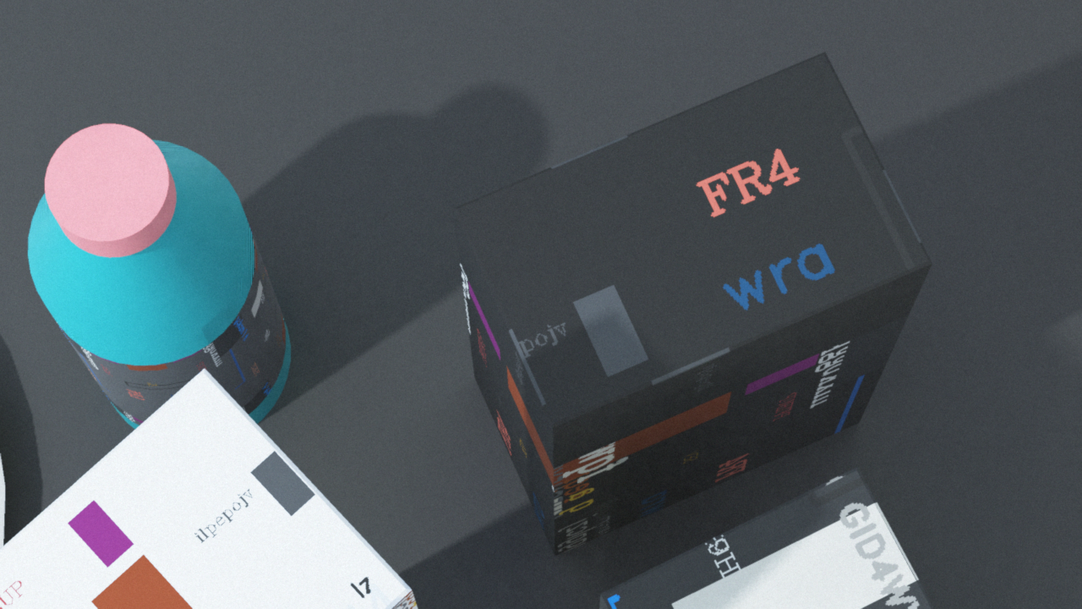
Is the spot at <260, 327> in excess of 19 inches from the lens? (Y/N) Y
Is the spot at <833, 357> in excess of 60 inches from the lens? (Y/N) N
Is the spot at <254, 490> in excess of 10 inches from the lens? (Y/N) Y
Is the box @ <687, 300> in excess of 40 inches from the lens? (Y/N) N
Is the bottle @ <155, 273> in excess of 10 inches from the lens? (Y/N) Y
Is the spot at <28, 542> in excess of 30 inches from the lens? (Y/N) N
